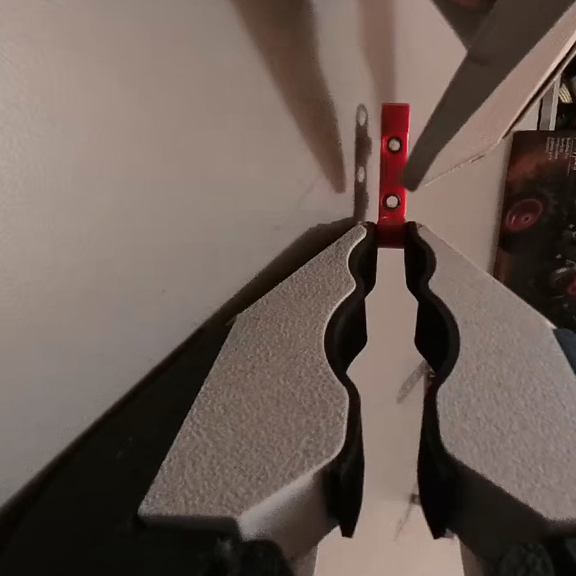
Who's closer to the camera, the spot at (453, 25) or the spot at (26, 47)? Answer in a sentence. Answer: The spot at (26, 47) is closer to the camera.
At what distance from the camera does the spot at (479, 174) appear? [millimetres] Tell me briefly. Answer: About 280mm from the camera.
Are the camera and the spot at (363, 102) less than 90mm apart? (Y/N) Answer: N
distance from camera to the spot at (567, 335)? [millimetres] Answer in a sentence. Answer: The spot at (567, 335) sits about 85mm away.
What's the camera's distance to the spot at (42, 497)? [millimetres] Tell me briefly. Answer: Close to 74mm.
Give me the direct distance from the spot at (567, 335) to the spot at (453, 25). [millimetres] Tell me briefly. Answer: About 72mm.
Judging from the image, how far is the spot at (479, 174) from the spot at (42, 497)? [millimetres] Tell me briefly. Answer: About 267mm.
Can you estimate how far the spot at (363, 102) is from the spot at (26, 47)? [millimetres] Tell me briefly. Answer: About 98mm apart.
